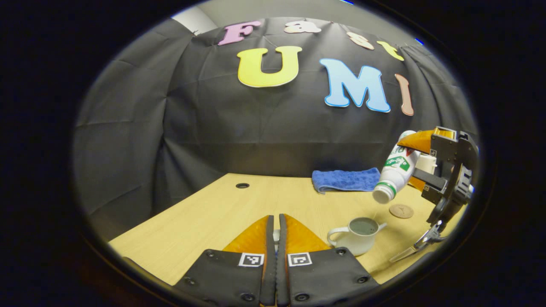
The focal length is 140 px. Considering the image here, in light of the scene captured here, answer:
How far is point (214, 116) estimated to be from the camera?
0.61 m

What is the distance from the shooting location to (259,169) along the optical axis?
70.2cm

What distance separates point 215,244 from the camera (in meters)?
0.20

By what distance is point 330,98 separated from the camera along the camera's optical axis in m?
0.55

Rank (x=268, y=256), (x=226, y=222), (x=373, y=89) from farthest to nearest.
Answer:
(x=373, y=89), (x=226, y=222), (x=268, y=256)

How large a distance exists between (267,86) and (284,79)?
0.09m

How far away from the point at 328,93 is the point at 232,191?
25.90 inches

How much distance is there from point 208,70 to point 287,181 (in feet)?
2.72

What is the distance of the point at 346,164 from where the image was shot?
2.020ft

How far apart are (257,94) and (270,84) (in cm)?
8.8

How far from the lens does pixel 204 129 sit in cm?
63.2

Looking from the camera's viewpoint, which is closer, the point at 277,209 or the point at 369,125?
the point at 277,209

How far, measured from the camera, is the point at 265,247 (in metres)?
0.08

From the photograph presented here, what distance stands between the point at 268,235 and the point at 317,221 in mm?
269

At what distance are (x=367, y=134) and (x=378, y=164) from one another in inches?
8.07

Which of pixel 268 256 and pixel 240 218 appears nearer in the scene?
pixel 268 256

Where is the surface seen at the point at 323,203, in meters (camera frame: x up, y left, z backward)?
(-0.180, -0.166, -0.398)

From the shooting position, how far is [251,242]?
0.08 meters

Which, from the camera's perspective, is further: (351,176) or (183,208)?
(351,176)

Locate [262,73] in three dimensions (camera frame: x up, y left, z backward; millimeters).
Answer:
(467, 54, -558)

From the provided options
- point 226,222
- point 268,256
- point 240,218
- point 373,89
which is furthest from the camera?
point 373,89

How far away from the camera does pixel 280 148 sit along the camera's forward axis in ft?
2.09

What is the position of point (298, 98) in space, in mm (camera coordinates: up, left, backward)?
(301, -117, -574)
